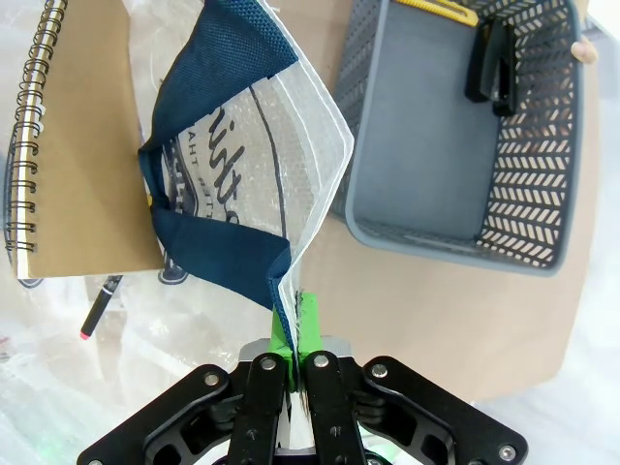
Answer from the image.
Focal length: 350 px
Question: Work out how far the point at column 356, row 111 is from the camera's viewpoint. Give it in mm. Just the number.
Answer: 252

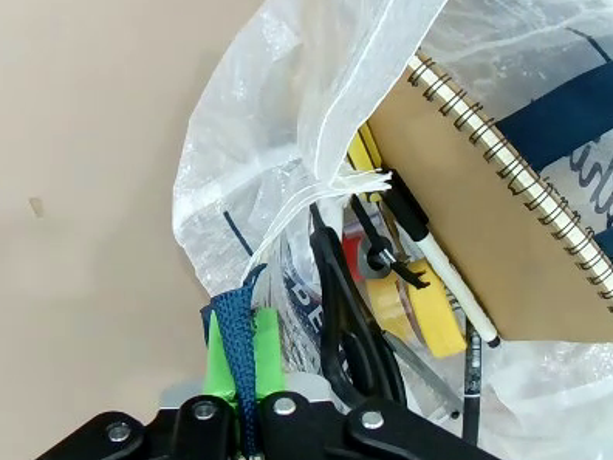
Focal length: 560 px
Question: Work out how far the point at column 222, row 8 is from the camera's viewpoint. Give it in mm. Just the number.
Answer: 351

